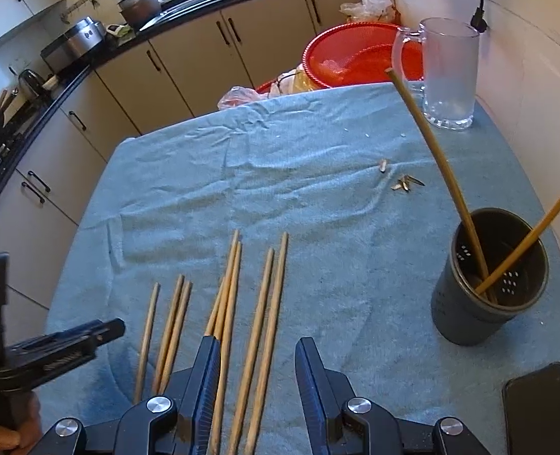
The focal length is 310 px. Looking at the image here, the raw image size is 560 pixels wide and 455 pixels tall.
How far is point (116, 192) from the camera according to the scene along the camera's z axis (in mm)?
495

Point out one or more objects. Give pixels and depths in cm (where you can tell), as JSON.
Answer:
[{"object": "black phone", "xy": [537, 437]}, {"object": "clear glass mug", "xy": [448, 72]}, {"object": "blue-grey cloth", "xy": [211, 178], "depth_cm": 44.0}, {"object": "dark round utensil holder", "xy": [464, 309], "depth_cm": 18.8}, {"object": "red basin", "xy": [357, 52], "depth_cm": 80.9}]

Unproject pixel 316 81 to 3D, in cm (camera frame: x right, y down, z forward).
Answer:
(9.2, -34.8, 67.6)

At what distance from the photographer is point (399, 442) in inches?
2.37

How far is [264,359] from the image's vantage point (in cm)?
26.9

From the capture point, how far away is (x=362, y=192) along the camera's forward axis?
0.358 m

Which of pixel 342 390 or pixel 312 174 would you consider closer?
pixel 342 390

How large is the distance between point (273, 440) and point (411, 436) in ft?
0.680

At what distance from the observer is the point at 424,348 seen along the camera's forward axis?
24.2 centimetres

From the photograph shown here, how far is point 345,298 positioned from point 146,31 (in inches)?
59.29

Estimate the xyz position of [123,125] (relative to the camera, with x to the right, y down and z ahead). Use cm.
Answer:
(-85.1, -59.6, 151.1)

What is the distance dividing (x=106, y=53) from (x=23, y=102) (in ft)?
2.131

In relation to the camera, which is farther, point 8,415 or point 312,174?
point 312,174

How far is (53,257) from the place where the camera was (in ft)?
3.170

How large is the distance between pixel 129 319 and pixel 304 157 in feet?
1.016

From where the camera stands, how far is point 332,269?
0.311m

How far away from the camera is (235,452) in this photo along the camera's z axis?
0.726 feet

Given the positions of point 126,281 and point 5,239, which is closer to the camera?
point 126,281
